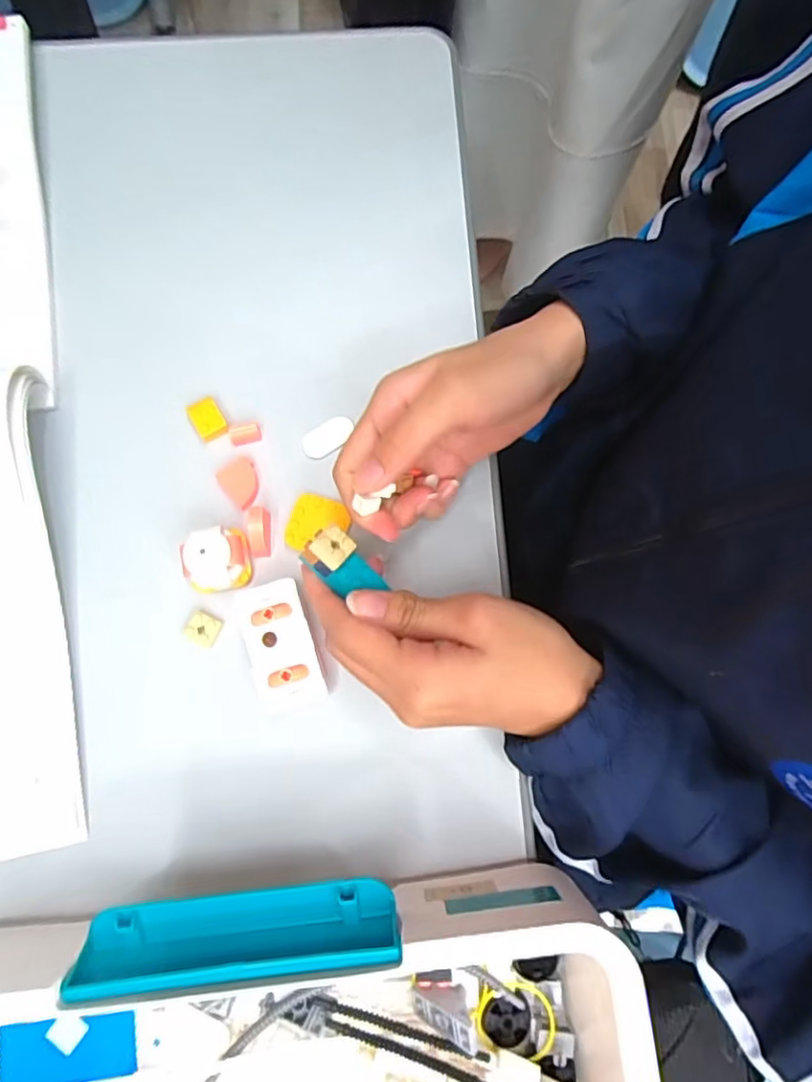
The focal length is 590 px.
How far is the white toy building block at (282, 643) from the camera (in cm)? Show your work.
Edge pixels: (262, 585), (297, 707)
True size ≈ 6.5 cm
Size in the image = √((297 − 262)² + (707 − 585)²) = 127 px
Depth = focal length × true size ÷ size in the image = 590 × 6.5 ÷ 127 = 30.2 cm
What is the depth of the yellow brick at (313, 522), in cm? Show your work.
Edge pixels: (286, 524), (350, 524)
True size ≈ 3.6 cm
Size in the image = 350 − 286 = 64 px
Depth = focal length × true size ÷ size in the image = 590 × 3.6 ÷ 64 = 33.2 cm
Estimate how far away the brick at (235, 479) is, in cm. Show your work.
Edge pixels: (224, 464), (254, 502)
True size ≈ 2.7 cm
Size in the image = √((254 − 224)² + (502 − 464)²) = 48 px
Depth = focal length × true size ÷ size in the image = 590 × 2.7 ÷ 48 = 33.2 cm
